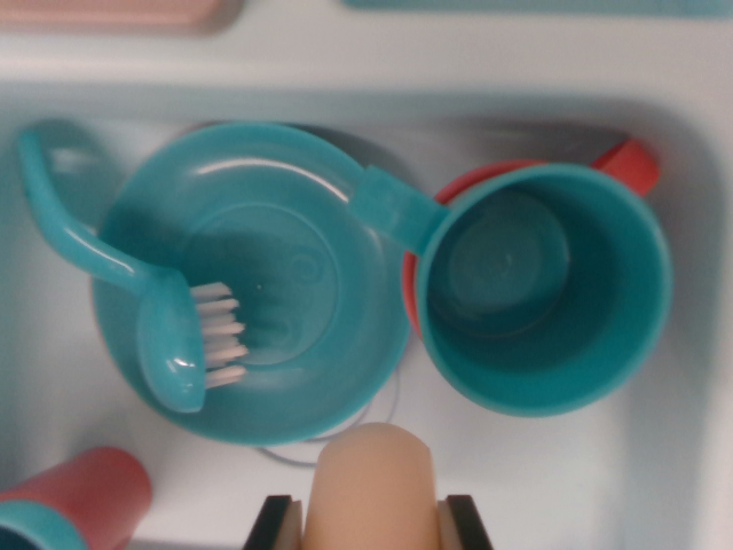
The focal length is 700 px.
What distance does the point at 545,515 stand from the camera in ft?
0.763

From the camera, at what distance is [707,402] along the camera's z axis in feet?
0.551

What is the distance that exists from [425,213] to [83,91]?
92 mm

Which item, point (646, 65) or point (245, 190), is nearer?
point (646, 65)

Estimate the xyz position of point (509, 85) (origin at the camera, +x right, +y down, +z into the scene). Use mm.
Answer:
(31, -44, 158)

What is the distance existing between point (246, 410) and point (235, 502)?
0.038 meters

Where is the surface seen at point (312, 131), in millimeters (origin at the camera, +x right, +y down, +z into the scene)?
(-18, -45, 210)

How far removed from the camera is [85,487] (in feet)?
0.664

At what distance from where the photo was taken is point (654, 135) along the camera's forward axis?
0.175 metres

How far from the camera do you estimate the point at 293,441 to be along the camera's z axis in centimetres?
21.6

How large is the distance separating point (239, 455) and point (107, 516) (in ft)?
0.151

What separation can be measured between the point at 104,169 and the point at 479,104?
12.1cm

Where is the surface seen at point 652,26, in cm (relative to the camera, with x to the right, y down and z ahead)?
(6.1, -5.6, 15.4)

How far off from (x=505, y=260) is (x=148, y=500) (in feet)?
0.460

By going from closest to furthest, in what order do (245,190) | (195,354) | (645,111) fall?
(645,111) < (195,354) < (245,190)

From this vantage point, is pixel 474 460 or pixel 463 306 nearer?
pixel 463 306

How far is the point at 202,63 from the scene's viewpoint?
15.8 cm

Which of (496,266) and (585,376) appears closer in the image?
(585,376)

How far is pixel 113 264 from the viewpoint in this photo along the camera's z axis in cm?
19.9

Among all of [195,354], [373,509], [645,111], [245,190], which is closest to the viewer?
[373,509]

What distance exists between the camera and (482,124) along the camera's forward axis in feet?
0.650

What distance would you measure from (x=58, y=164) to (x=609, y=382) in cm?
17.1

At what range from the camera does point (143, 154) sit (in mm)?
219
